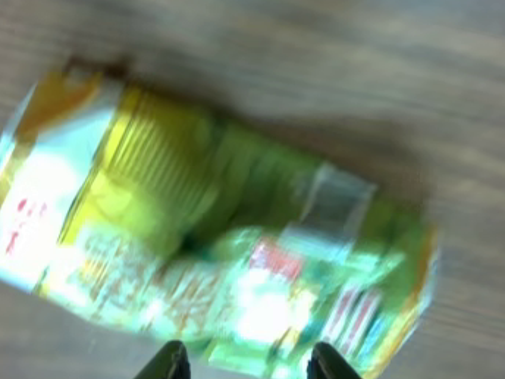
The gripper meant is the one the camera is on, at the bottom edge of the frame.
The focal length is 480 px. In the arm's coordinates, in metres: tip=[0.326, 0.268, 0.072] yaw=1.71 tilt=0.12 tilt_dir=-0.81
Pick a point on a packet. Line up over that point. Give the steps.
Packet: at (172, 224)
Where the gripper would land: (261, 235)
Gap right in the image ≈ -0.025 m
Gap up in the image ≈ 0.002 m
Image right, in the arm's axes = (cos(yaw), sin(yaw)) = (cos(1.71), sin(1.71)) = (-0.139, 0.990)
Image up, in the arm's axes = (-sin(yaw), cos(yaw)) = (-0.990, -0.139)
Move = gap right * image right + gap up * image up = -0.025 * (-0.139, 0.990) + 0.002 * (-0.990, -0.139) = (0.001, -0.025) m
Goal = tip + move = (0.326, 0.268) + (0.001, -0.025) = (0.327, 0.243) m
Length of the move = sqrt(0.001^2 + (-0.025)^2) = 0.025 m
Already lined up (within 0.02 m)? 0.025 >= 0.02, so no
